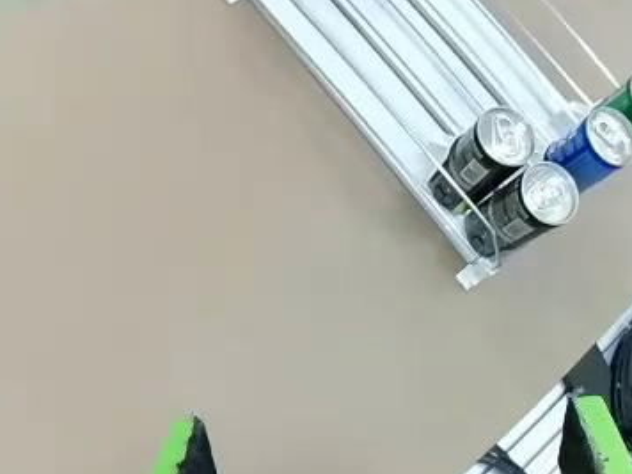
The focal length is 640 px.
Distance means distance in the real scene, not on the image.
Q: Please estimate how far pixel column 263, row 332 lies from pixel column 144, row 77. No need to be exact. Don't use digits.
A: Twenty-six centimetres.
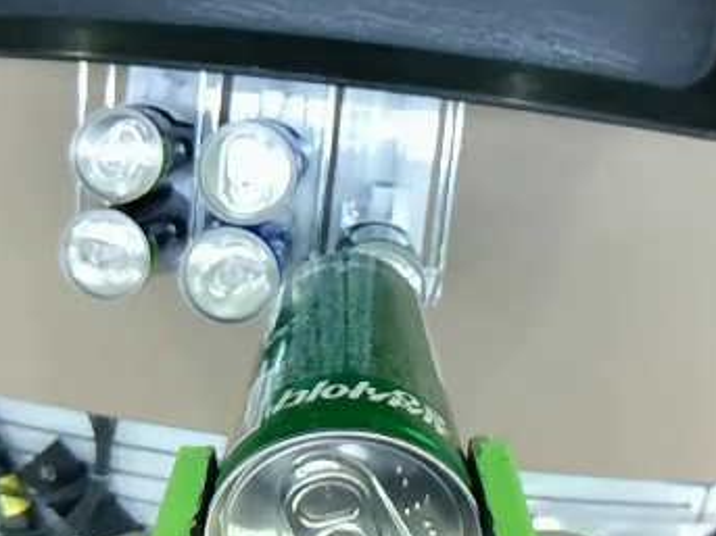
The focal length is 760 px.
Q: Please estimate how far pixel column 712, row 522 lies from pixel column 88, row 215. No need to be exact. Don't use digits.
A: Sixty-nine centimetres.
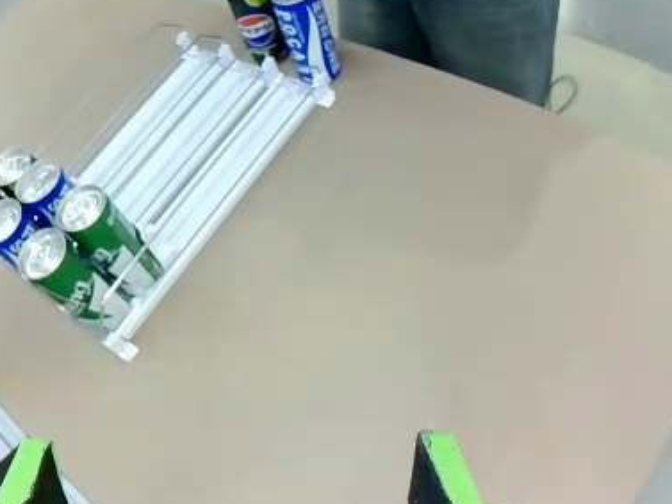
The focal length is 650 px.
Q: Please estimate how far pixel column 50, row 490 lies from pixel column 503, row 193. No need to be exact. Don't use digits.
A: Fifty-seven centimetres.
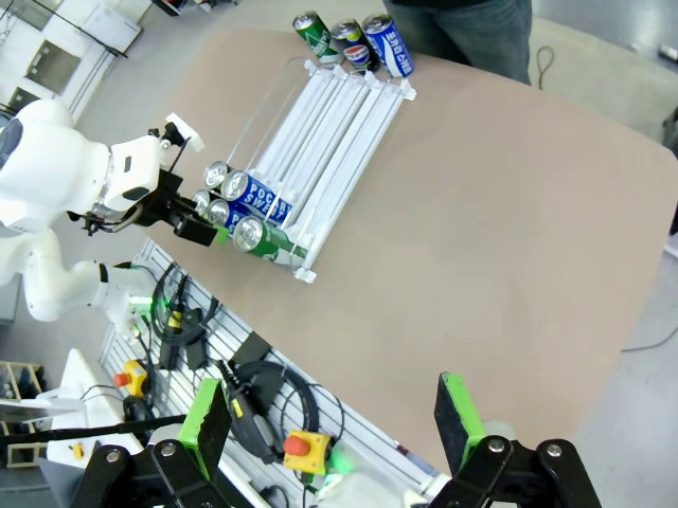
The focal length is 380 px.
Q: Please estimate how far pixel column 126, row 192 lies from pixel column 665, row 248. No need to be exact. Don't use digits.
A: One hundred fifty-eight centimetres.
